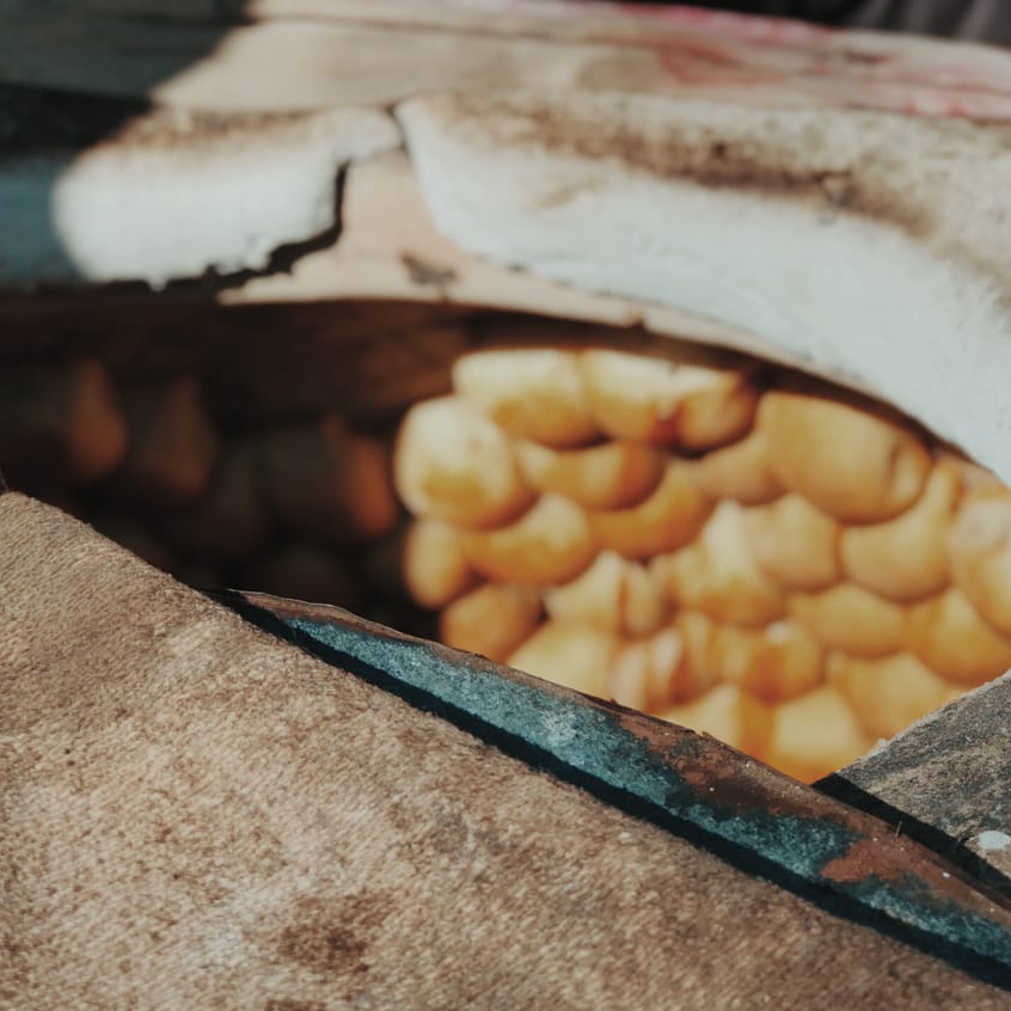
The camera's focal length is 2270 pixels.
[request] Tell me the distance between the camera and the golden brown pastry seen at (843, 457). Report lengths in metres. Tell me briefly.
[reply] 1.004 m, roughly.
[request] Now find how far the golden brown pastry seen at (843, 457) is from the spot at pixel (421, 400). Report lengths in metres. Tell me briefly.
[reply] Around 0.204 m.
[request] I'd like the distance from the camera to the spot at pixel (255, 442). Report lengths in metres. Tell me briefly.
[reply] Somewhere near 1.073 m.
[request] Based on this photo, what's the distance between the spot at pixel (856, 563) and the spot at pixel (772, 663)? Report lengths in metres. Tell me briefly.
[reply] Roughly 0.088 m.
